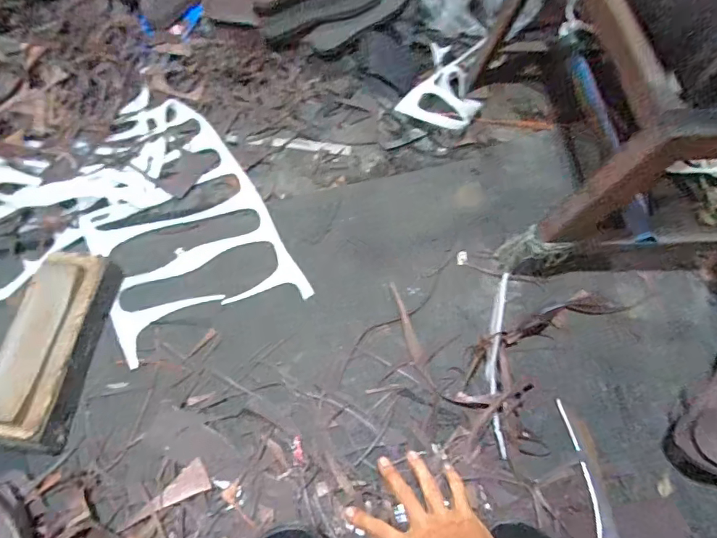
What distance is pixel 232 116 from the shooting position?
0.814 m

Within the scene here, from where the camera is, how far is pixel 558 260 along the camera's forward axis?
620 mm

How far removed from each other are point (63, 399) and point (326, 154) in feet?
1.710

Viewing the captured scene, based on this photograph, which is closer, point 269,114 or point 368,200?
point 368,200

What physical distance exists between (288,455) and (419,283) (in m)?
0.289

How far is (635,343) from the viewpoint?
2.097ft

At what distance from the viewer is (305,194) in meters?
0.749

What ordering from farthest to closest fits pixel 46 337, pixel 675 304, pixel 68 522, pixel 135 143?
pixel 135 143 > pixel 675 304 > pixel 46 337 > pixel 68 522

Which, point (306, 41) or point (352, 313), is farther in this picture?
point (306, 41)

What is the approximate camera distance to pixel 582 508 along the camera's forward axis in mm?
530

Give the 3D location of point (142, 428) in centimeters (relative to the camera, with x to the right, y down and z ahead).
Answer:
(-26.2, 19.4, 56.5)

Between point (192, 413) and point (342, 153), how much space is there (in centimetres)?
47.4

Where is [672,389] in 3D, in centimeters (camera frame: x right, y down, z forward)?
(40.2, 15.4, 59.4)

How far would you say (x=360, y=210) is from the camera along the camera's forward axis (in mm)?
729

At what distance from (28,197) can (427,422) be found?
677mm

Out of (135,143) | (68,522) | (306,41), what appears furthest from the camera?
(306,41)

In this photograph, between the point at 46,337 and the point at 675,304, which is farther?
the point at 675,304

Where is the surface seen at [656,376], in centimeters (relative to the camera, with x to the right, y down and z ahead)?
(38.9, 14.0, 60.6)

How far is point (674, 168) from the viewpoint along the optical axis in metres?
0.782

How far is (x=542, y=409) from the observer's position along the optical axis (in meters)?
0.585

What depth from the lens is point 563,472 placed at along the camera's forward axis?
1.796ft

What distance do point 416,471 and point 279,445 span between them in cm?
16.4

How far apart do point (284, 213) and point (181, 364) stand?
0.268m
